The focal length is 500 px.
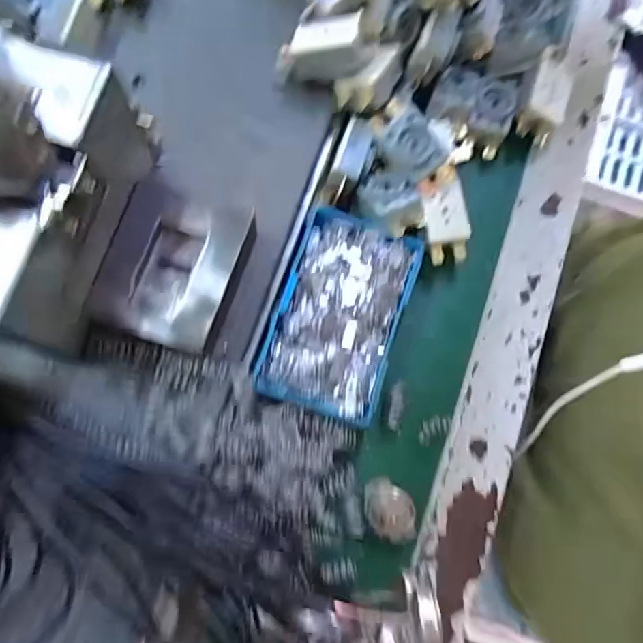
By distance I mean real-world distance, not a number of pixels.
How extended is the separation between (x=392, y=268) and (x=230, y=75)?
15.8 cm

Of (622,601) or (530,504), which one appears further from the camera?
(530,504)

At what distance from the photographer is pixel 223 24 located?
324mm

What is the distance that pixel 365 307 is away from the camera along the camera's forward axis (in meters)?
0.297

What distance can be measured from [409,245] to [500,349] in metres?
0.086

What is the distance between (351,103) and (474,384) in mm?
184

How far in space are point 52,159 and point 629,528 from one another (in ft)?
1.110

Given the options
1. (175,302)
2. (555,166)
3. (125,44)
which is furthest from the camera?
(555,166)

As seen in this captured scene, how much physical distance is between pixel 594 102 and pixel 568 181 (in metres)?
0.062

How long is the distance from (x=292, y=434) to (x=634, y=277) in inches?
8.91

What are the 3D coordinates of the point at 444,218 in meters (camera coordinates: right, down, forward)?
(0.074, -0.062, 0.312)

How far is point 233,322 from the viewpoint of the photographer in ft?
0.900

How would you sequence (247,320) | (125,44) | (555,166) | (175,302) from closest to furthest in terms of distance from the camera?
(175,302) → (247,320) → (125,44) → (555,166)

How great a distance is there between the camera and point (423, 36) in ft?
1.022

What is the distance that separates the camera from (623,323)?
319mm

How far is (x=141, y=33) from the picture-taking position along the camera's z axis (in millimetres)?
310

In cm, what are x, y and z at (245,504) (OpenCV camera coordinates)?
(-4.1, 9.8, 25.9)

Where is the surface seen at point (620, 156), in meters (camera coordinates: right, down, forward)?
(0.338, -0.186, 0.602)

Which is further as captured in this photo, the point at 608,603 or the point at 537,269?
the point at 537,269

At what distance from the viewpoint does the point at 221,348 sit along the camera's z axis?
268mm

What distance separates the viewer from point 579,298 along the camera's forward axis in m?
0.335

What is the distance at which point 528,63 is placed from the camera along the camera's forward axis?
0.347 meters

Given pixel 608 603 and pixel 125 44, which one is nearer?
pixel 608 603
